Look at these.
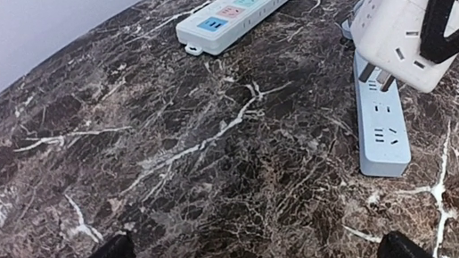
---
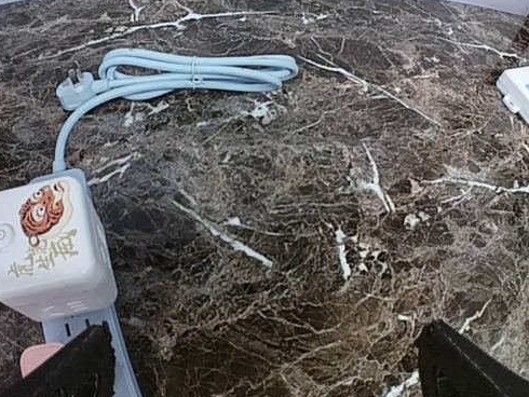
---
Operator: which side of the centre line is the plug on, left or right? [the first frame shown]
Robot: right
